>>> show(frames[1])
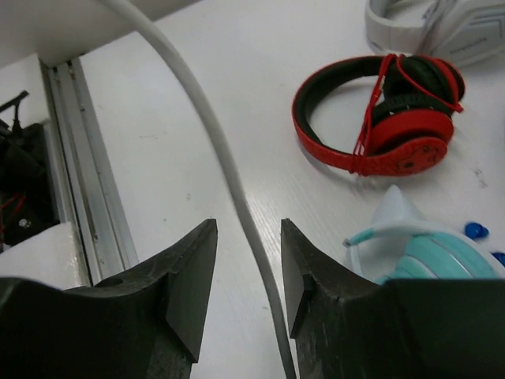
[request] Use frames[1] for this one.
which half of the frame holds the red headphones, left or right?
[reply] Right.
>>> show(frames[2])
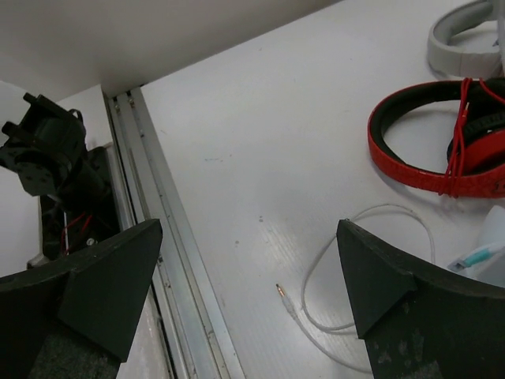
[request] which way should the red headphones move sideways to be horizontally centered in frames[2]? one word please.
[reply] Left.
